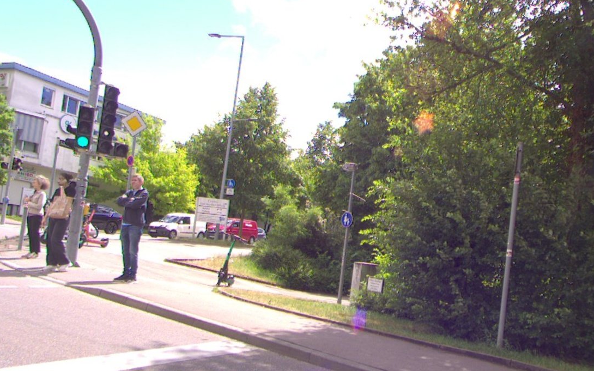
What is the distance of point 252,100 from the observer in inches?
1178

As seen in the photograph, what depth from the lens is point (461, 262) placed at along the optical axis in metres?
8.62

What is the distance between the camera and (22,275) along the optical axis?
10.0 meters

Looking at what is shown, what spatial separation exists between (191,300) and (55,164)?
4082 centimetres

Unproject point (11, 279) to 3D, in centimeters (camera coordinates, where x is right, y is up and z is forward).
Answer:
(-468, -153, 956)

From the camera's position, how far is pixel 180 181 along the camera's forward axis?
157ft

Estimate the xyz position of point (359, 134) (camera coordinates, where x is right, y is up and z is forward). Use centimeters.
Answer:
(299, 229, 2534)

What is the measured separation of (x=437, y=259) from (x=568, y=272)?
205cm

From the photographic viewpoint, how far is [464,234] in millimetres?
8444

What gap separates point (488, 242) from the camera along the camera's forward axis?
350 inches

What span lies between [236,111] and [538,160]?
21.3 metres

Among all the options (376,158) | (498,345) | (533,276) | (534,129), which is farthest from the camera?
(376,158)

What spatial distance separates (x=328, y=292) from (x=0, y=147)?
85.8ft

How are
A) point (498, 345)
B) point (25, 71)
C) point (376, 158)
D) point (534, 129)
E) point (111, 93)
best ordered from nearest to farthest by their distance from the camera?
point (498, 345)
point (534, 129)
point (111, 93)
point (376, 158)
point (25, 71)

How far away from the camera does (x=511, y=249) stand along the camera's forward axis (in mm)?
7226

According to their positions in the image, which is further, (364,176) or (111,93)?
(364,176)

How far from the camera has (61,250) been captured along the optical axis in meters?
10.5

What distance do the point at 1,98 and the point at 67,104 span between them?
26.6 ft

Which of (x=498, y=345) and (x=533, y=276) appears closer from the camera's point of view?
(x=498, y=345)

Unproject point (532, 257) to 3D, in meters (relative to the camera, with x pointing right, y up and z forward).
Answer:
(3.66, -1.07, 7.93)

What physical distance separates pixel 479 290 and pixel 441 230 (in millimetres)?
1212

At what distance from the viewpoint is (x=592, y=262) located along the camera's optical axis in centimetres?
767

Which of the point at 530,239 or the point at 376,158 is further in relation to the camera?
the point at 376,158
